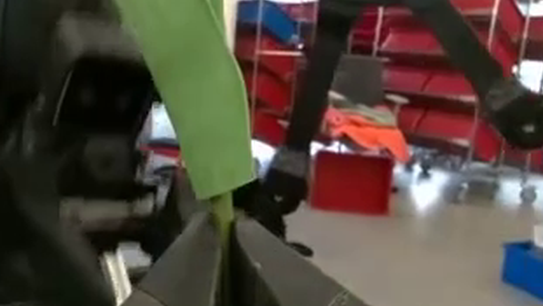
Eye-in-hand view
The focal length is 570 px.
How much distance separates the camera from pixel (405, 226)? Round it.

~414 centimetres

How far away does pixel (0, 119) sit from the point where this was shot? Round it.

~30 centimetres

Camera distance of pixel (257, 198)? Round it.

~72 centimetres

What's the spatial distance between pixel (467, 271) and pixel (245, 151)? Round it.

~353 centimetres

